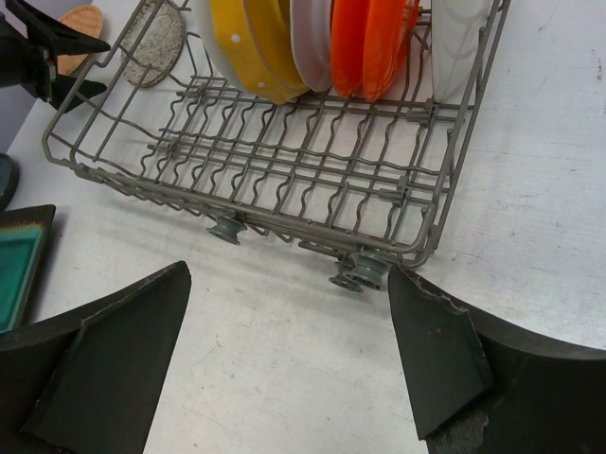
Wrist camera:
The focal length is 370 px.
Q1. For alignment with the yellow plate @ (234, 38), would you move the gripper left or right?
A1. Should be left.

